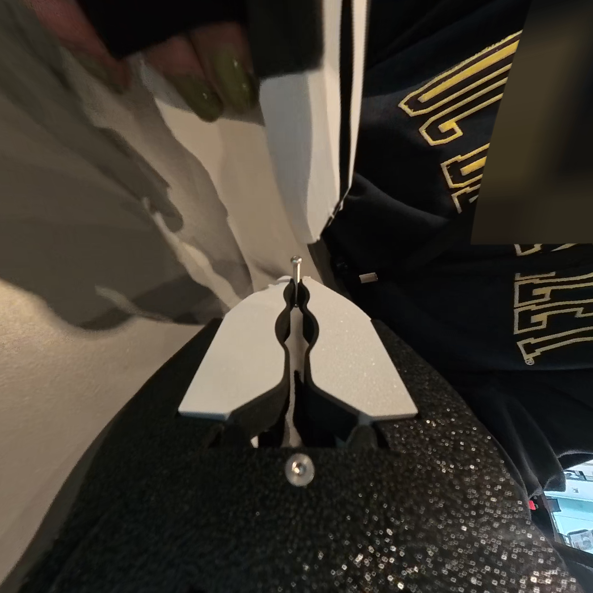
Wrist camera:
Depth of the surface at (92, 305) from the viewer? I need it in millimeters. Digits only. 85
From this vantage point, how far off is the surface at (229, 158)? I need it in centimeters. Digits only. 16.6
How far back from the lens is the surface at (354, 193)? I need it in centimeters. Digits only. 20.1
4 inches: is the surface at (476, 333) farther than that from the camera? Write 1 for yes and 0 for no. 1
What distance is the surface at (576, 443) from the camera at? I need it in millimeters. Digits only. 202
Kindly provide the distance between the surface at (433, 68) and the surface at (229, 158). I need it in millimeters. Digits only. 167
